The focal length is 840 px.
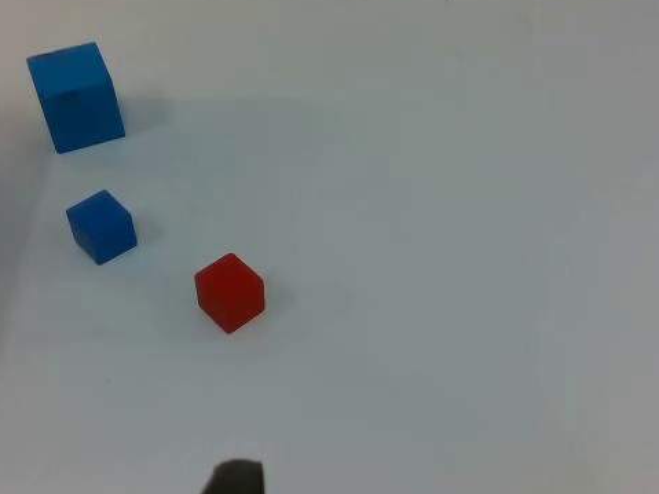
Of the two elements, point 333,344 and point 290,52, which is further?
point 290,52

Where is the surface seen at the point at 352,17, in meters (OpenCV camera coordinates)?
(0.019, -0.190, 0.708)

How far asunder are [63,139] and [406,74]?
10.21 inches

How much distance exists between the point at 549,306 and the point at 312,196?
0.557 ft

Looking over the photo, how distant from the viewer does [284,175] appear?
1.894 feet

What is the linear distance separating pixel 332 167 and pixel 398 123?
0.218ft

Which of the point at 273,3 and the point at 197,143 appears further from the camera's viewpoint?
the point at 273,3

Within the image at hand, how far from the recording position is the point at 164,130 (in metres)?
0.612

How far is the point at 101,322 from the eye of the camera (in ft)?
1.609

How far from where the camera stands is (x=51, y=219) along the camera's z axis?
550 millimetres

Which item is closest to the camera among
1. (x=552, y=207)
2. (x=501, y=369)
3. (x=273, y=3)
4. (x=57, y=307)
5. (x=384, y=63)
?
(x=501, y=369)

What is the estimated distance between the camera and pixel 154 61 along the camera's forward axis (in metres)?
0.670

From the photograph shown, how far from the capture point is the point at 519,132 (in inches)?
23.81

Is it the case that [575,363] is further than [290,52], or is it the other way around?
[290,52]

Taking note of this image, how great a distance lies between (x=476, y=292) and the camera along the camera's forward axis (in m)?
0.504

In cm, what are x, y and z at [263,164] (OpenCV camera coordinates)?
(-4.6, -5.7, 58.5)

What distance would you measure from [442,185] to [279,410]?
0.205 meters

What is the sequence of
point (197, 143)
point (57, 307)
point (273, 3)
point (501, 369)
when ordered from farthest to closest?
point (273, 3), point (197, 143), point (57, 307), point (501, 369)

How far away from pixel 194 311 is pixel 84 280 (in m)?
0.076

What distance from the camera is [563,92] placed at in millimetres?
635

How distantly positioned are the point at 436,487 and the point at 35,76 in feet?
1.248

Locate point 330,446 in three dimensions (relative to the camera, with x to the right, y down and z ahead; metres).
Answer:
(0.001, 0.104, 0.433)

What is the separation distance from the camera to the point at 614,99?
62.8 cm
